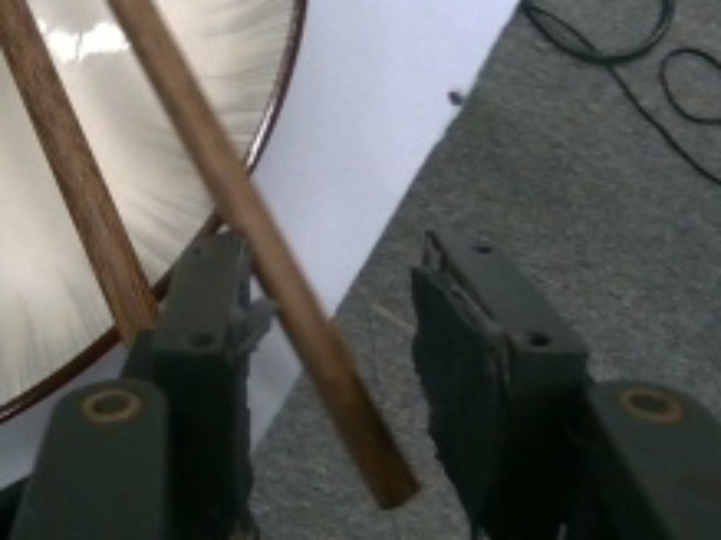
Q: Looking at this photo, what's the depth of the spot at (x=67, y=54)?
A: Close to 13.2 cm.
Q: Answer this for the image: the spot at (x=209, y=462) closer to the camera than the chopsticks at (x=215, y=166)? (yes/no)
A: yes
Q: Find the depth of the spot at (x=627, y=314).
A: The camera is 85.9 cm from the spot at (x=627, y=314).
